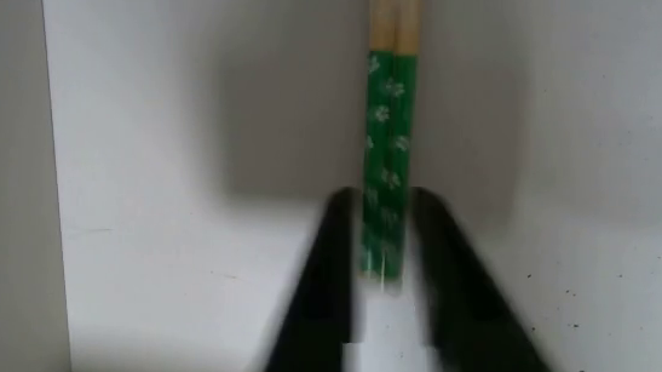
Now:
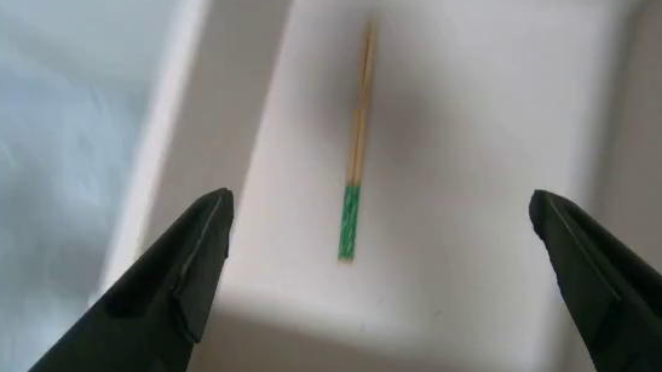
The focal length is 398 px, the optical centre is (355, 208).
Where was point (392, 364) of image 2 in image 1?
out of view
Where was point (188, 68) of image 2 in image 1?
out of view
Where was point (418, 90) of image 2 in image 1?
out of view
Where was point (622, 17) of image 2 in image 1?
out of view
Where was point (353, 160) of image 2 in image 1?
out of view
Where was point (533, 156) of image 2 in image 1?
out of view
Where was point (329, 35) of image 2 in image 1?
out of view
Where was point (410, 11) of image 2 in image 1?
out of view
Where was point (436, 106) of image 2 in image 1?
out of view
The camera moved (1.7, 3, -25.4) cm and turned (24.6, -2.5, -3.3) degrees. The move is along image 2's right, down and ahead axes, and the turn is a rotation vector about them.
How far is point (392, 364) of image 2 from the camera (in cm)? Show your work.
In image 1: out of view, so can't triangulate
Depth by eye ≈ 37.8 cm
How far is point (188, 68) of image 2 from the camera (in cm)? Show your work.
In image 1: out of view, so can't triangulate
Depth by eye ≈ 25.5 cm
